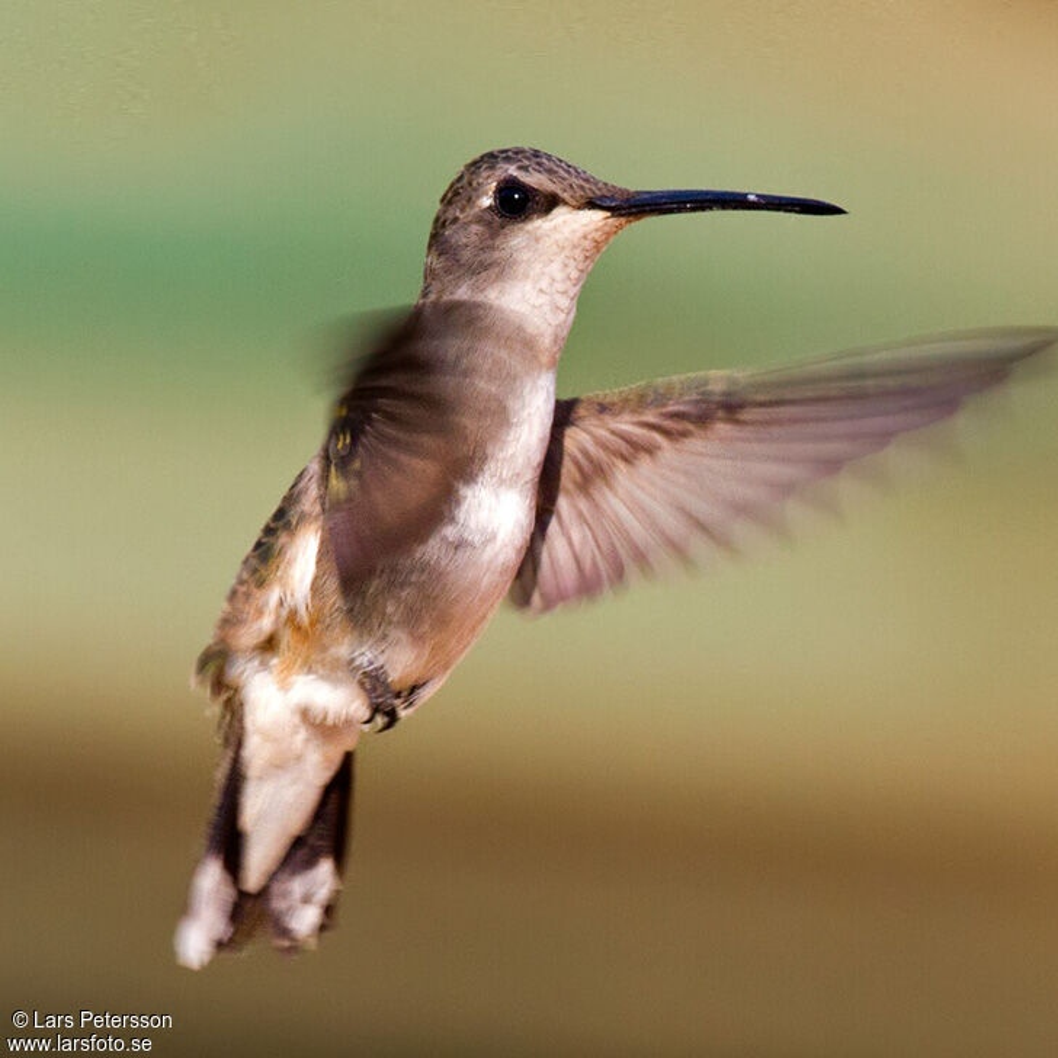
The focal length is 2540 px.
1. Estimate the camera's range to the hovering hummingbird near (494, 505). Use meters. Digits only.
0.184
